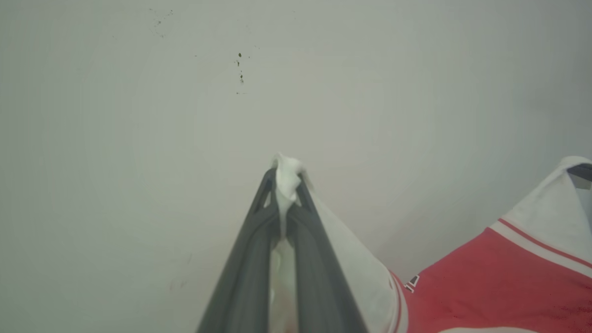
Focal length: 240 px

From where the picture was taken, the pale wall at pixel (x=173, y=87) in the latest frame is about 278 mm away.
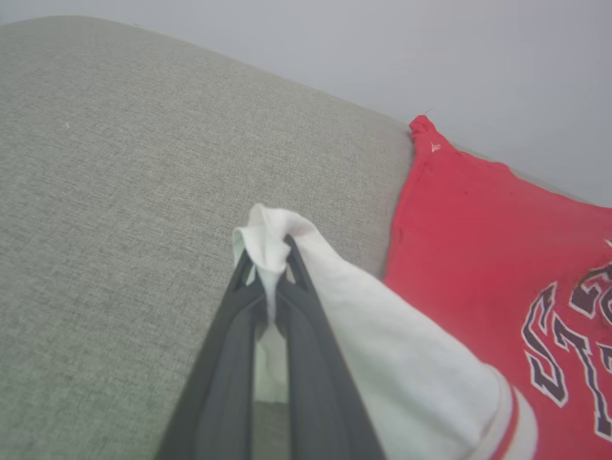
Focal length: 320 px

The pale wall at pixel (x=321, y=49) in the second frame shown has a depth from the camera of 537 mm.
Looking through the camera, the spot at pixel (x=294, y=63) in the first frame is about 320 mm away.
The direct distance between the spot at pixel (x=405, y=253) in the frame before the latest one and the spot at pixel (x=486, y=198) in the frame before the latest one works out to 207 mm.
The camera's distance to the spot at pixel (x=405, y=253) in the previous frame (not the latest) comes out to 418 mm.
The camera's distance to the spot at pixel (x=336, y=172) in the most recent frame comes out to 249 mm.
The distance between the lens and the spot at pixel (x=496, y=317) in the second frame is 198 mm.
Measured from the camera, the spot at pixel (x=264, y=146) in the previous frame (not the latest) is 320 mm away.
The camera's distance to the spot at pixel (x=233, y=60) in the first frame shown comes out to 295 mm.
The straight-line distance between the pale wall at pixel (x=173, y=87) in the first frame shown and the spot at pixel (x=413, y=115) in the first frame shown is 354 mm.
